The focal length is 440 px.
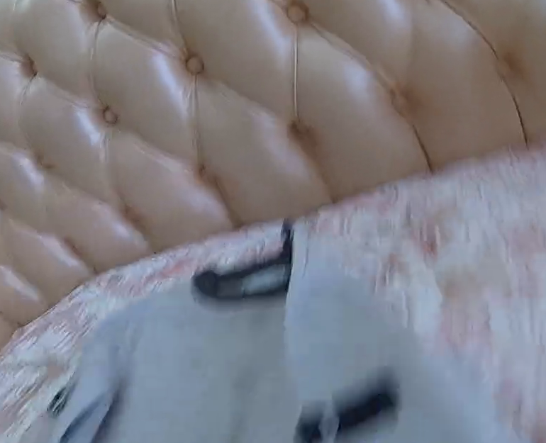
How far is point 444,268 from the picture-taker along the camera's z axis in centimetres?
30.6

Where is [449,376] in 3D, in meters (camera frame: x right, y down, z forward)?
(0.102, 0.078, 0.221)

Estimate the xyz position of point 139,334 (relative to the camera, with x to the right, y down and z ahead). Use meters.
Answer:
(-0.124, 0.104, 0.383)

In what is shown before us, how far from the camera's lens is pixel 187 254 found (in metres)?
0.573

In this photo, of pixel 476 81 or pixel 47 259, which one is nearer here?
pixel 476 81

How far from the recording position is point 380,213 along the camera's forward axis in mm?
447

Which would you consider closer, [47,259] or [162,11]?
[162,11]

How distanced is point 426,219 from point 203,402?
0.837 ft

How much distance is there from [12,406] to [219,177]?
39.2 centimetres

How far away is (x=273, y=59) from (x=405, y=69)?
0.467 feet

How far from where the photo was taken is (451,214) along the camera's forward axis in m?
0.380

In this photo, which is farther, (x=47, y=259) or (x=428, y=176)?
(x=47, y=259)

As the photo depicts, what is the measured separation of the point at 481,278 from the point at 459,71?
0.869 feet

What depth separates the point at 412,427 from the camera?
0.671 feet

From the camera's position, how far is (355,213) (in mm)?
479

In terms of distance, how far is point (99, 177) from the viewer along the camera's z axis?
0.592 m

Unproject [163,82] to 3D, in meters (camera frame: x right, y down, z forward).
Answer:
(-0.123, -0.176, 0.507)

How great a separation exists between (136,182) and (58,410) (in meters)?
0.332

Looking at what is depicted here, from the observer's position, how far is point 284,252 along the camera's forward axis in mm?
470

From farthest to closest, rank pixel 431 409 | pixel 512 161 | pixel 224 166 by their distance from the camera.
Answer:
pixel 224 166, pixel 512 161, pixel 431 409

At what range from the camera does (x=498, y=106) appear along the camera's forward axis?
1.450 feet

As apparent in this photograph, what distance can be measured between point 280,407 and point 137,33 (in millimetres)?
443

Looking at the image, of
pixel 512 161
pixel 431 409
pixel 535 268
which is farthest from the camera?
pixel 512 161
